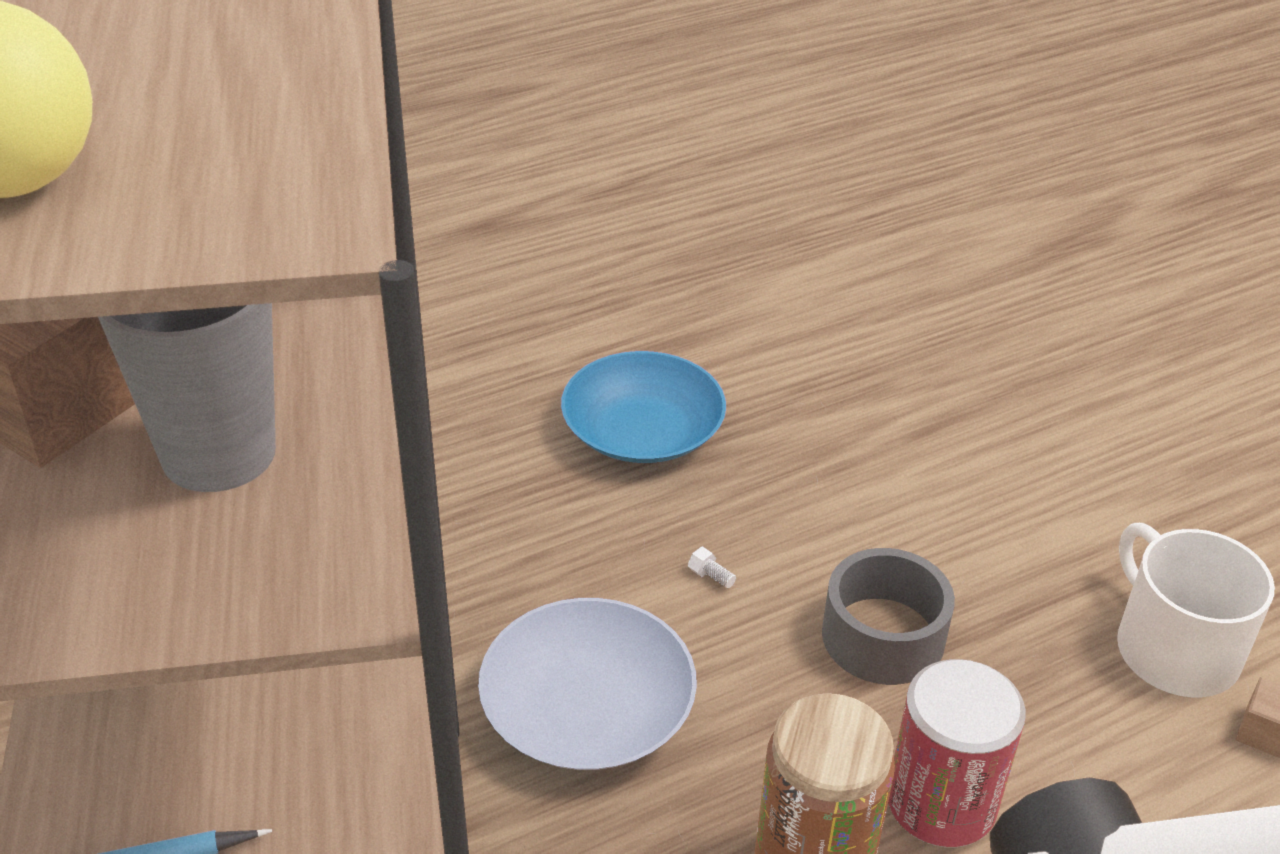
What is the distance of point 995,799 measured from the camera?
3.280 ft

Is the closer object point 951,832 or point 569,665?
point 951,832

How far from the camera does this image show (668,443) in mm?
1311

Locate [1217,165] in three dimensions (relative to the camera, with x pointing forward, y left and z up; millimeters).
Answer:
(1667, -619, 280)

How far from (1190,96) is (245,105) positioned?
1434 mm

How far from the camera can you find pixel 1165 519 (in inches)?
49.60

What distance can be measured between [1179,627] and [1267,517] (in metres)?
0.233

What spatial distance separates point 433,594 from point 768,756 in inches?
14.64

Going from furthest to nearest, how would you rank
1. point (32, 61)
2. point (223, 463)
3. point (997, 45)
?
1. point (997, 45)
2. point (223, 463)
3. point (32, 61)

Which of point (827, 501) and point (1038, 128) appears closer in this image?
point (827, 501)

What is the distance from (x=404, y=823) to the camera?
0.800 meters

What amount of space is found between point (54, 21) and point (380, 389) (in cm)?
22.4

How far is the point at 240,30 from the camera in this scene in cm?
64.6

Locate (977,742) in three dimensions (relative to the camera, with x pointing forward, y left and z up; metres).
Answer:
(0.953, -0.207, -0.193)

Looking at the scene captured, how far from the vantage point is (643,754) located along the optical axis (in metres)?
1.039

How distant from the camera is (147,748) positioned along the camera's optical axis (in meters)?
0.832

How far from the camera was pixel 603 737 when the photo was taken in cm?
108.1
